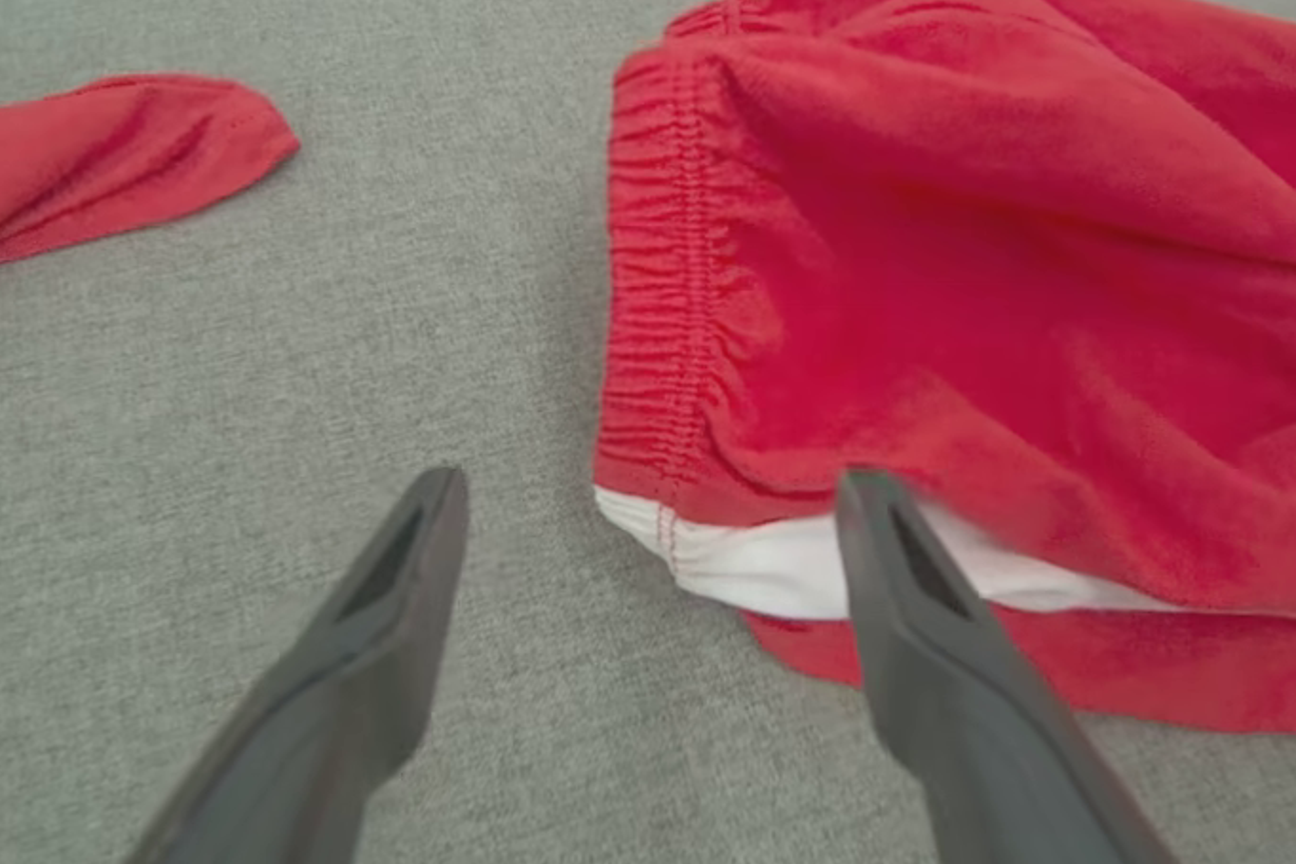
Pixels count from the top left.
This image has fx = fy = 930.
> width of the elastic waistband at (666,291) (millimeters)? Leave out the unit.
16
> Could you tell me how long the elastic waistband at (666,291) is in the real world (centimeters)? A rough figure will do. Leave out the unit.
7
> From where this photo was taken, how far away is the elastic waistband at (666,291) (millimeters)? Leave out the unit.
149
